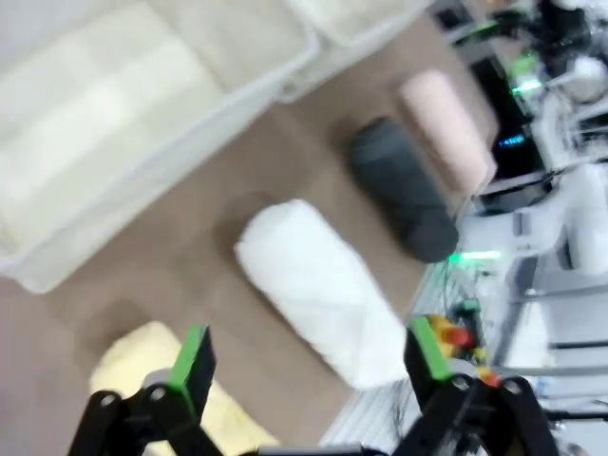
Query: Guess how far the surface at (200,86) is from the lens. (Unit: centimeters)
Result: I'd say 33.3 cm.
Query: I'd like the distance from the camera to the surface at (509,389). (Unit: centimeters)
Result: The surface at (509,389) sits about 8.4 cm away.
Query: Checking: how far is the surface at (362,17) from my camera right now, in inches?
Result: About 19.2 in from the camera.
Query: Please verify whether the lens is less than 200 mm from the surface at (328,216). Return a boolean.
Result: False
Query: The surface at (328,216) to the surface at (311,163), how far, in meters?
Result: About 0.065 m.
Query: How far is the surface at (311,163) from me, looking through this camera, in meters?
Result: 0.402 m or so.
